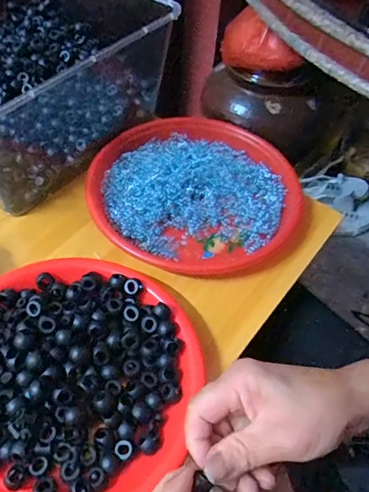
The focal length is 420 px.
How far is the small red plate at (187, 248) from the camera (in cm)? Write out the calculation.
Endpoints: (84, 196), (304, 196)
Physical size ≈ 25.9 cm
Size in pixels = 304 − 84 = 220 px
Depth = focal length × physical size ÷ size in pixels = 420 × 25.9 ÷ 220 = 49.4 cm
